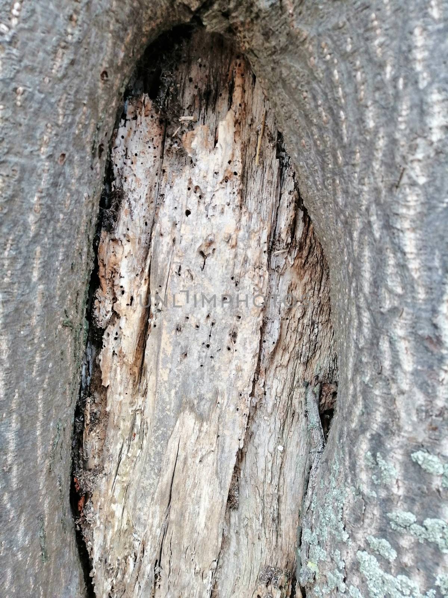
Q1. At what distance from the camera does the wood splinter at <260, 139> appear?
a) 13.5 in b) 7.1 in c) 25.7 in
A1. a) 13.5 in

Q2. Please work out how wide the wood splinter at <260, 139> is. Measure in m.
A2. 0.003 m

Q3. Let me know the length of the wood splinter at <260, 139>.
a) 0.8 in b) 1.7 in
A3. b) 1.7 in

